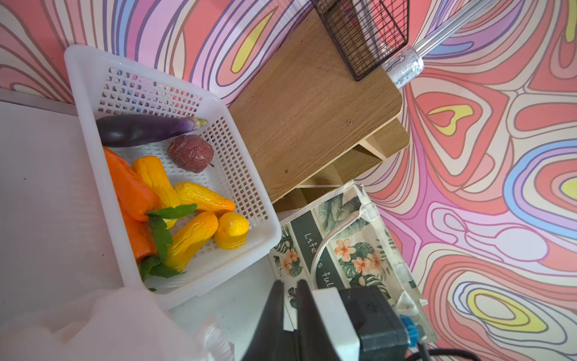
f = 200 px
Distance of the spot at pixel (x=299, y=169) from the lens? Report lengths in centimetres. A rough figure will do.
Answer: 41 cm
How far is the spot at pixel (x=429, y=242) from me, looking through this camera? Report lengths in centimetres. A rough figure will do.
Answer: 63 cm
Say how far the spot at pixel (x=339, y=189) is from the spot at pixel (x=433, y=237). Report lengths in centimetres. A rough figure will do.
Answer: 42 cm
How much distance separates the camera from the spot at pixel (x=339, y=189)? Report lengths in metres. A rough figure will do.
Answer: 0.43 m
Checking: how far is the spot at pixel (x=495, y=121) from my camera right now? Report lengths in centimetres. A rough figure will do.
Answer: 56 cm
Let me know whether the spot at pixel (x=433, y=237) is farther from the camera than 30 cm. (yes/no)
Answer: yes
